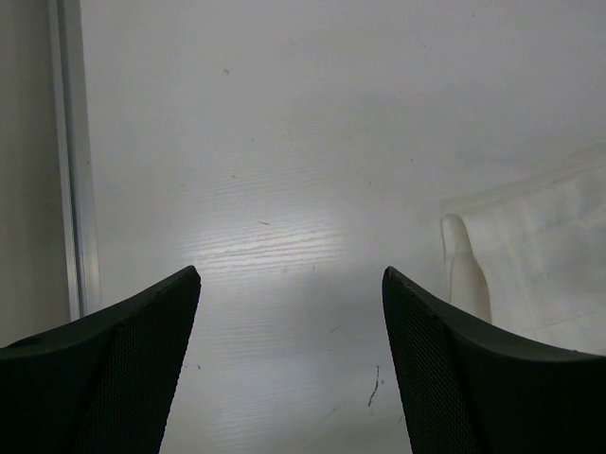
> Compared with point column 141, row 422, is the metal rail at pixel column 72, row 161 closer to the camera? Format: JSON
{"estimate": false}
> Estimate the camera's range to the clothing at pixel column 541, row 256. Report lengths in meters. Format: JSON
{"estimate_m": 0.37}
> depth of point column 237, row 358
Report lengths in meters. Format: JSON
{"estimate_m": 0.37}
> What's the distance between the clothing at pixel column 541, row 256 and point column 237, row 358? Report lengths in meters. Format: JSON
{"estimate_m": 0.32}
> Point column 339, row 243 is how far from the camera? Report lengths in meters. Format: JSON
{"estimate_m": 0.37}
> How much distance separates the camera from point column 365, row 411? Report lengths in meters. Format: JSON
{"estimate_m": 0.36}
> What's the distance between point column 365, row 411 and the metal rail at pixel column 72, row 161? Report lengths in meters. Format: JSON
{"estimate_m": 0.40}
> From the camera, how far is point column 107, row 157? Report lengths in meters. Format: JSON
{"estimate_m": 0.39}
